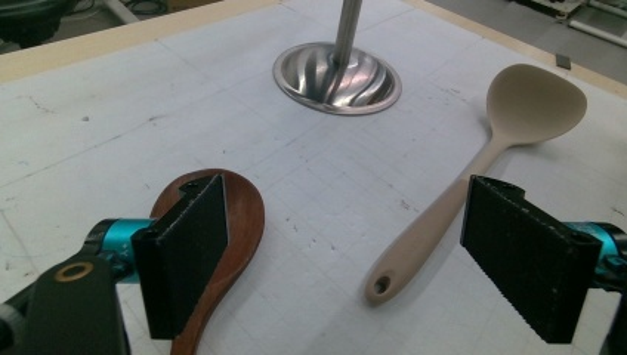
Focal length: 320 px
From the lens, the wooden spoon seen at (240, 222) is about 22.0 cm away.
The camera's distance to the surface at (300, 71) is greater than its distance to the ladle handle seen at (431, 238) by 13.6 cm.
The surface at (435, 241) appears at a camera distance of 22.5 cm.
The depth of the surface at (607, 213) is 28.4 cm.
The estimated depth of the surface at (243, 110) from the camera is 31.4 cm.
